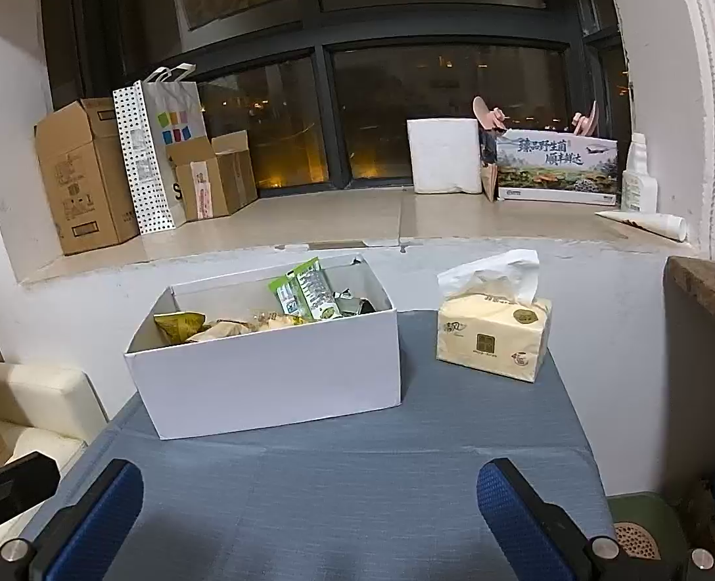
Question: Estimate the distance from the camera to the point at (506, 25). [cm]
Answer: around 86.4 cm

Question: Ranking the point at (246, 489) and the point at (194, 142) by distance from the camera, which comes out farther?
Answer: the point at (194, 142)

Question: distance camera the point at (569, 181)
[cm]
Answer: around 80.3 cm

